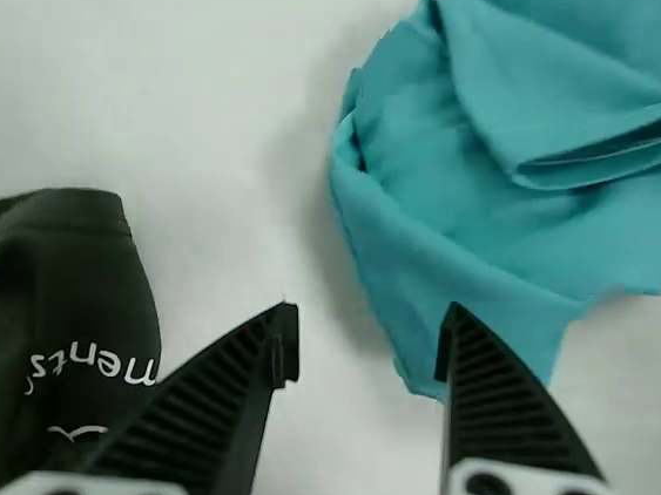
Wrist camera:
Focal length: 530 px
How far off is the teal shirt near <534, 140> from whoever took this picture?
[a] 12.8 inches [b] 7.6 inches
b
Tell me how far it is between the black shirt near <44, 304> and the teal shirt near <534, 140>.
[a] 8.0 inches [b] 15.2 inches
a
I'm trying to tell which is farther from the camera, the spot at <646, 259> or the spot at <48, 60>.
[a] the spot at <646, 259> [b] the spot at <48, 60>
b
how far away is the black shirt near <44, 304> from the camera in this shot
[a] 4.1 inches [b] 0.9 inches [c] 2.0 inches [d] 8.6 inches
d
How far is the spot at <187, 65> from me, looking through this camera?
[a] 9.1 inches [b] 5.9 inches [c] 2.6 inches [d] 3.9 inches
a
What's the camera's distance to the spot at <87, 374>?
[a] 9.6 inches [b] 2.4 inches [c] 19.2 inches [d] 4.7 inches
a
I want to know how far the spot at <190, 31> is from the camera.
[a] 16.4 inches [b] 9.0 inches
b
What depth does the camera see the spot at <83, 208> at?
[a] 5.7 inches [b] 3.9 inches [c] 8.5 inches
c
